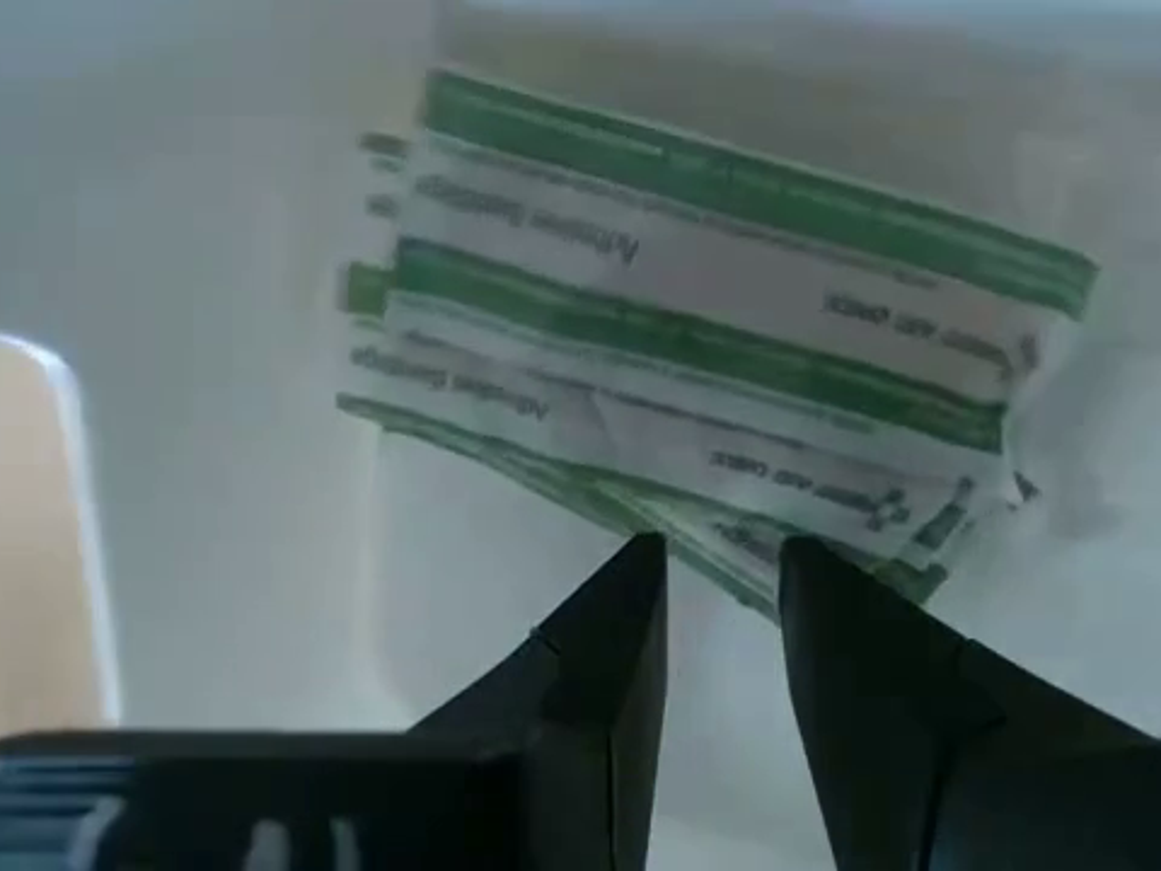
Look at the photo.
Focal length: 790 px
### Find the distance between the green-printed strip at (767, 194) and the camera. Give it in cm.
10.8cm.

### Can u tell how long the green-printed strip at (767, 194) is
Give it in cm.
9.6cm.

